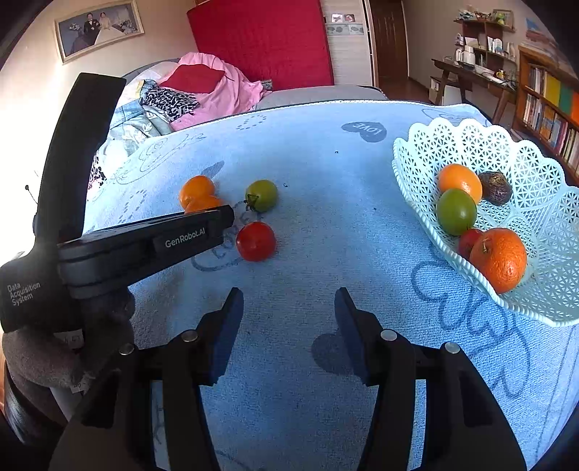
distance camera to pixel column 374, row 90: 152.0 centimetres
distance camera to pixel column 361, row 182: 20.0 centimetres
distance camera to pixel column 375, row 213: 17.3 centimetres
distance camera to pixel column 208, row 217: 10.8 centimetres
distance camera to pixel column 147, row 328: 14.3 centimetres
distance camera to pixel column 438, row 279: 12.4 centimetres
